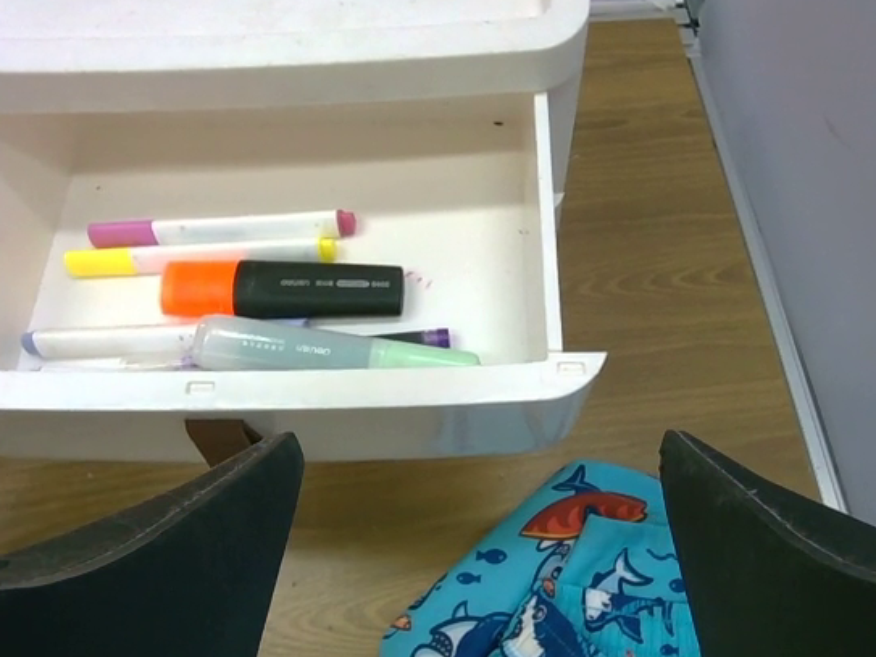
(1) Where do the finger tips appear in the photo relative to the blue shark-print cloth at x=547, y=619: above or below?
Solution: Above.
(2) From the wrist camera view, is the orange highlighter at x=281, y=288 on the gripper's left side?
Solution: Yes.
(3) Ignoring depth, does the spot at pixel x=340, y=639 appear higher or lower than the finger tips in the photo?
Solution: Lower.
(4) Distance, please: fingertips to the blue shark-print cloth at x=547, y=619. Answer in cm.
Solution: 23 cm.
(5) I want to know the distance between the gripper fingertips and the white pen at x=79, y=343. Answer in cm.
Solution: 22 cm.
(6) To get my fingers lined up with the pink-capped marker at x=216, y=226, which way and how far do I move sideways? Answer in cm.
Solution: Left 13 cm.
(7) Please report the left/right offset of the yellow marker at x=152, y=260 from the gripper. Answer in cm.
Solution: Left 15 cm.
